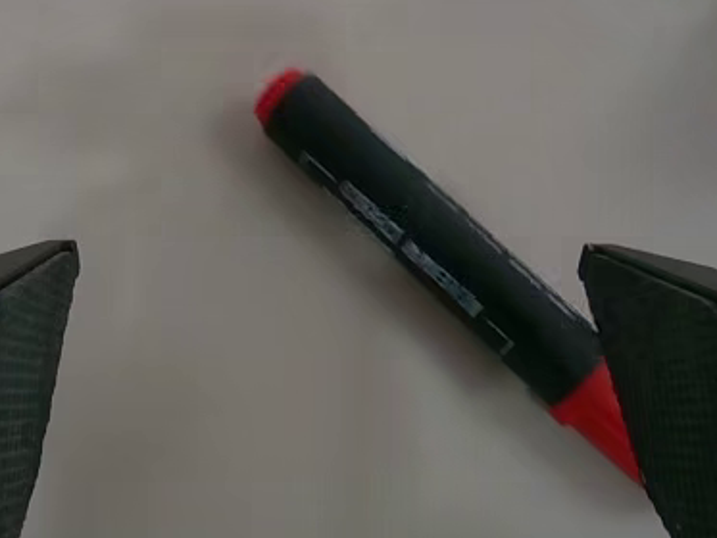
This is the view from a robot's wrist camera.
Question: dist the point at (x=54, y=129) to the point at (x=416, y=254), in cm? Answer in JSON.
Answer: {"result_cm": 8.7}

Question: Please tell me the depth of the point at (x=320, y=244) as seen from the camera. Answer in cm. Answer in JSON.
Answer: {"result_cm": 16.8}

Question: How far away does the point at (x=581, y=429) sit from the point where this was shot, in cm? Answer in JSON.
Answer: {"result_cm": 15.3}

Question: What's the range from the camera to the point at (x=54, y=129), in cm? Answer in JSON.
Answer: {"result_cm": 16.8}

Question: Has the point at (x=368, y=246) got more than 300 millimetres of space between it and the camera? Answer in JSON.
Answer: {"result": false}

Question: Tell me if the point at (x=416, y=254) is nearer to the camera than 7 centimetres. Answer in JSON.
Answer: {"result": false}

